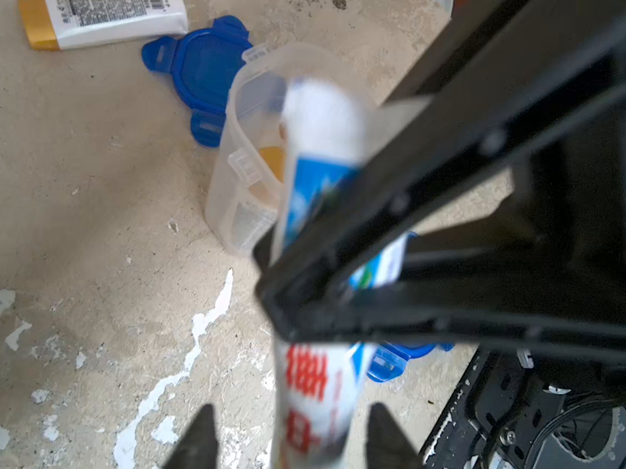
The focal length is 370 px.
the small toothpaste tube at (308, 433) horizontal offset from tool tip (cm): right 0.3
